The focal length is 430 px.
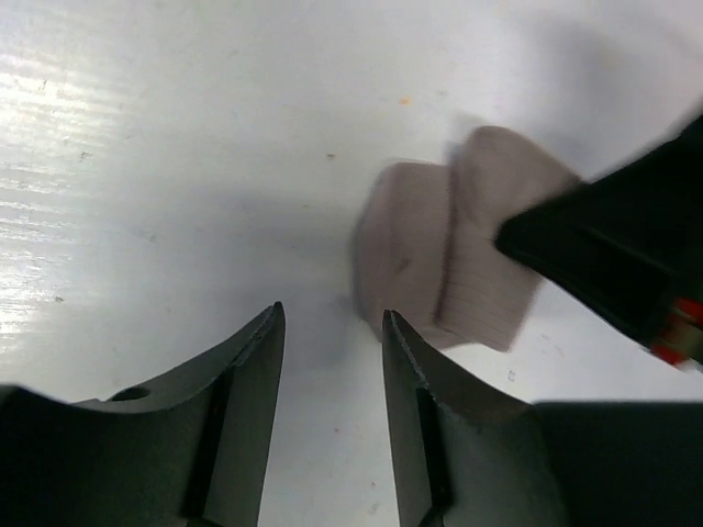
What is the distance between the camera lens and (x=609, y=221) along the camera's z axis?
0.504 ft

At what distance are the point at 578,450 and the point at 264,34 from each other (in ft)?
0.56

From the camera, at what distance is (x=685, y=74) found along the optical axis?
289mm

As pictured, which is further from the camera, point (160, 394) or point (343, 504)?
point (343, 504)

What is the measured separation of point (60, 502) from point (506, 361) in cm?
24.8

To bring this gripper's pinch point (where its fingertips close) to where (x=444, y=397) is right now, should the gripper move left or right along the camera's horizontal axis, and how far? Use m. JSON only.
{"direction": "right", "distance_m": 0.022}

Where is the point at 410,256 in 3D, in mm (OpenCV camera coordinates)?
(28, -5, 199)

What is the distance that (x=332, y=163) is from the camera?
18.2cm

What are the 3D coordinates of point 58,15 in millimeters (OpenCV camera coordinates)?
(-90, -77, 131)

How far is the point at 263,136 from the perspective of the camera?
0.17 meters

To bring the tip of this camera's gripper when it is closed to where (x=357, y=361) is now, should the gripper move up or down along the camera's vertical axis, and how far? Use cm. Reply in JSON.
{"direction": "down", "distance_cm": 2.8}

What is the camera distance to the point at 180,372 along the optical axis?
0.290 feet

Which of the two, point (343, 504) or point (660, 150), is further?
point (343, 504)

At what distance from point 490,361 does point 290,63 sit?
0.19m

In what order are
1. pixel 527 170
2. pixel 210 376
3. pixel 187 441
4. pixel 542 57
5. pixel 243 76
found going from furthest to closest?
1. pixel 542 57
2. pixel 527 170
3. pixel 243 76
4. pixel 210 376
5. pixel 187 441

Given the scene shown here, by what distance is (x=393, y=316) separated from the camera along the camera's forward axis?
133 millimetres

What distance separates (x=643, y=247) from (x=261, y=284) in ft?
0.46

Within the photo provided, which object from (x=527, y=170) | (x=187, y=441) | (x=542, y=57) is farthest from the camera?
(x=542, y=57)

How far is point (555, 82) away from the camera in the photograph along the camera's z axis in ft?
0.77

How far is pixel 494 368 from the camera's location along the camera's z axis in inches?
9.91

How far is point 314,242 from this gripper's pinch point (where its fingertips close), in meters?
0.05

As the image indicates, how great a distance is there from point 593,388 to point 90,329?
1.028ft

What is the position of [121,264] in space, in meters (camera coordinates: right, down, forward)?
(-0.081, -0.001, 0.152)

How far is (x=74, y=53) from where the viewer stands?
135mm

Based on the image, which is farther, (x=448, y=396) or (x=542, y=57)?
(x=542, y=57)

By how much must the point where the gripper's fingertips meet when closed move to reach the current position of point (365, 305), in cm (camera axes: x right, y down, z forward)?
(1.3, 0.1, 5.1)

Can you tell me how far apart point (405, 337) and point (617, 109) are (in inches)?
9.55
